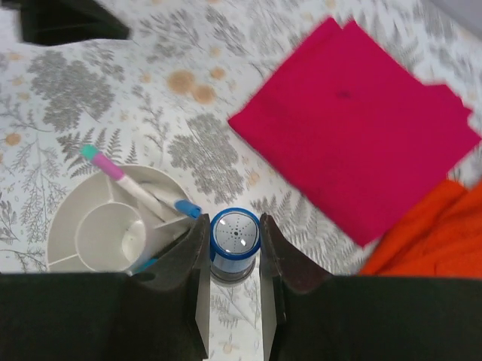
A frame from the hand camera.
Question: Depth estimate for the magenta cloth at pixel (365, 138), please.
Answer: From the viewpoint of this photo, the magenta cloth at pixel (365, 138) is 372 mm away.

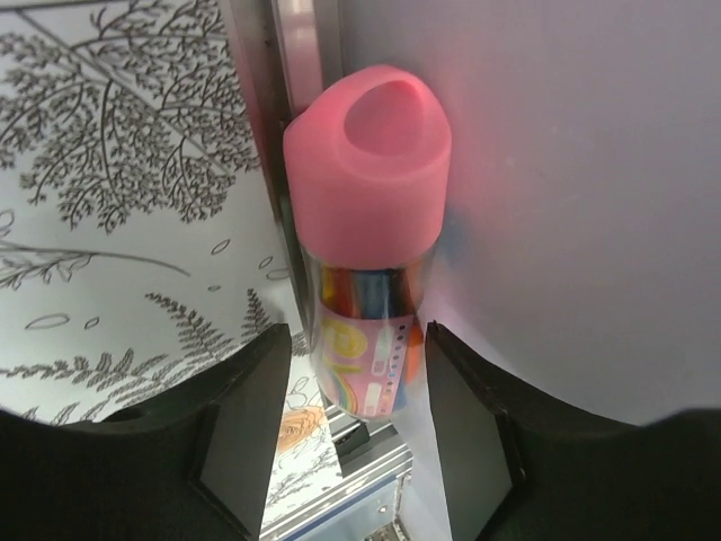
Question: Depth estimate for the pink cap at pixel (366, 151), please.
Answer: From the viewpoint of this photo, the pink cap at pixel (366, 151) is 97 mm away.

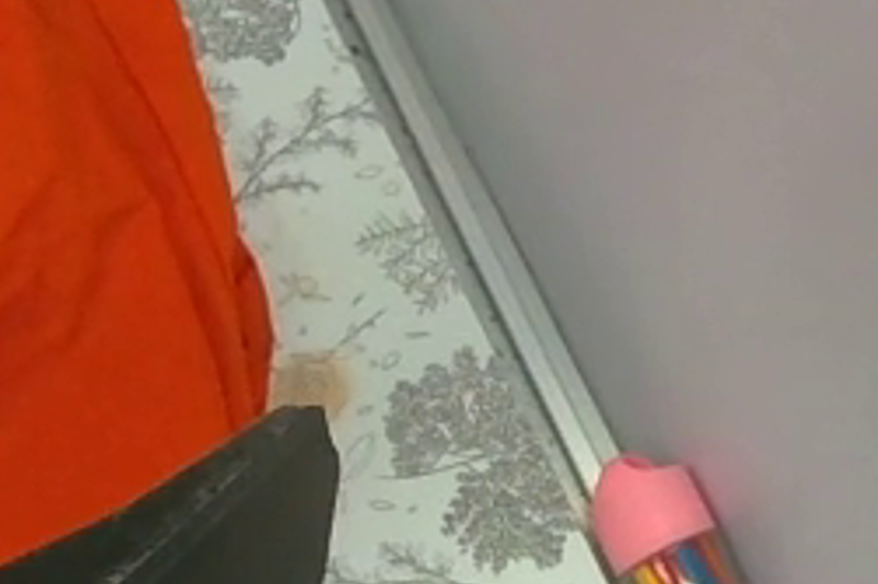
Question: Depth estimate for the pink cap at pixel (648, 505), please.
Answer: From the viewpoint of this photo, the pink cap at pixel (648, 505) is 509 mm away.

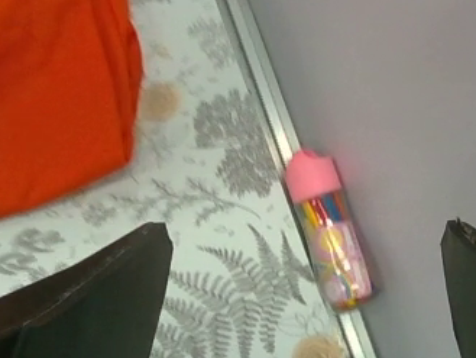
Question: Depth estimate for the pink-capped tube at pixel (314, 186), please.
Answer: From the viewpoint of this photo, the pink-capped tube at pixel (314, 186) is 452 mm away.

